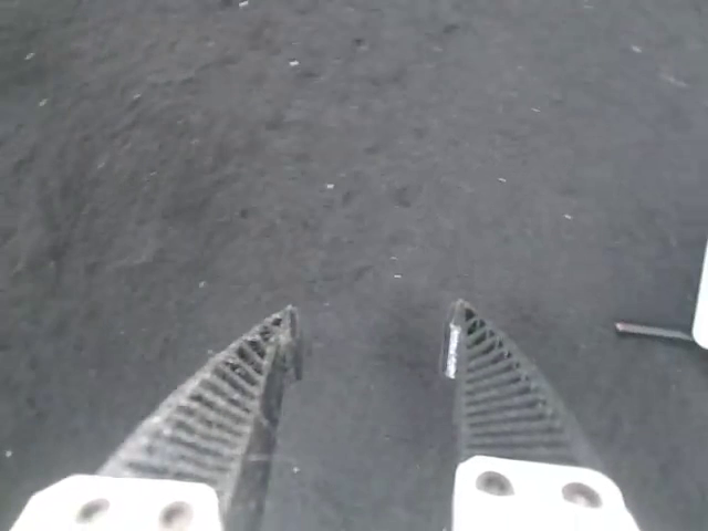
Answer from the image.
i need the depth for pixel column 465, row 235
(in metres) 0.168 m.
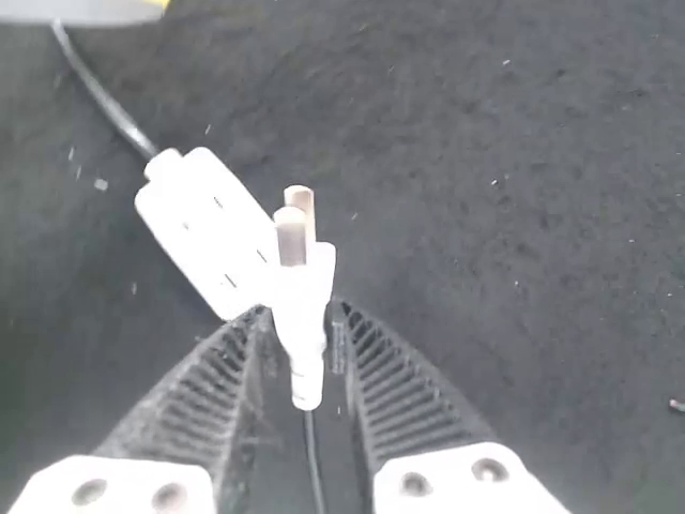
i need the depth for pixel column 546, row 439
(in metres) 0.174 m.
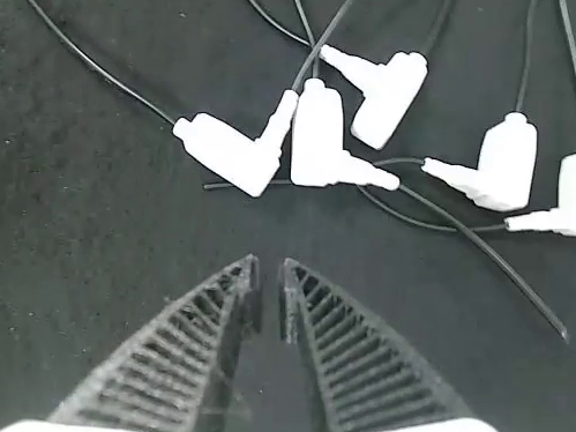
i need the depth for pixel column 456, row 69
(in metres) 0.312 m.
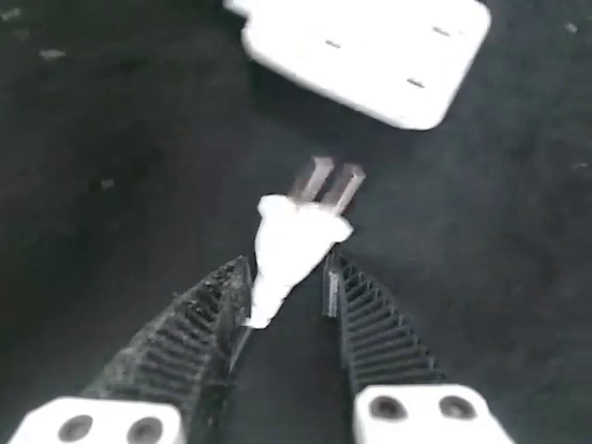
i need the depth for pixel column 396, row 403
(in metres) 0.076 m.
